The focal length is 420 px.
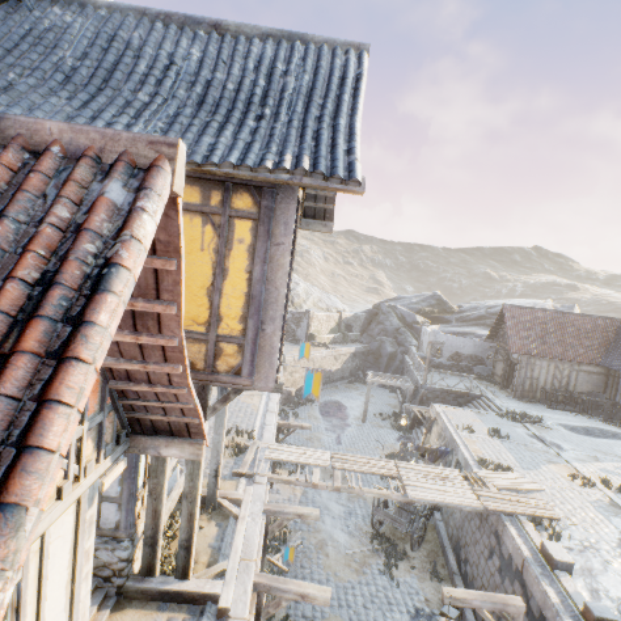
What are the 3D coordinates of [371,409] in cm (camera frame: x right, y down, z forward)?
(471, 770, 3200)

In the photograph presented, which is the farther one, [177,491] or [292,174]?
[177,491]

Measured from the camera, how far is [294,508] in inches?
396

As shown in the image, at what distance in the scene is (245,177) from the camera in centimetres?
579

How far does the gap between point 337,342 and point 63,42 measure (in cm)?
3691

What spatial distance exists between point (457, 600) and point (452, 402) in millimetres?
20493

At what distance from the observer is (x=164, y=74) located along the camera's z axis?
685 centimetres

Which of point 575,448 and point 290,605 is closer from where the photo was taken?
point 290,605

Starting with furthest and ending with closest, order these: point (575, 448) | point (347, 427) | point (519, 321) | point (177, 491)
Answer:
point (519, 321) → point (347, 427) → point (575, 448) → point (177, 491)

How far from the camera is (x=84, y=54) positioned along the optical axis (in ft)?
22.7

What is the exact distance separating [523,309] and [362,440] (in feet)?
49.0

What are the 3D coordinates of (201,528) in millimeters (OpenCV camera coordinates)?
(-2399, 4803, 8951)

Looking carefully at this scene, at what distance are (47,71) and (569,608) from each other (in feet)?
43.1

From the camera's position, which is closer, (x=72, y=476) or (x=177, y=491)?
(x=72, y=476)

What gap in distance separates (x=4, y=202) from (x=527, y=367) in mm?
29600

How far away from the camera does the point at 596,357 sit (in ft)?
87.7

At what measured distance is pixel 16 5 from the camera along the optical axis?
745 cm

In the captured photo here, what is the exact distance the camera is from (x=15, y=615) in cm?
347

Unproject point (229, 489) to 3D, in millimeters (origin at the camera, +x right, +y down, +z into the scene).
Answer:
(-2129, 4752, 10848)

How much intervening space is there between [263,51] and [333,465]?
34.9 feet

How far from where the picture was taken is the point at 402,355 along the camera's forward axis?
41.2 metres

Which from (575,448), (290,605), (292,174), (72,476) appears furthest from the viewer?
(575,448)

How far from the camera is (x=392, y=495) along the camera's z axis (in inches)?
447
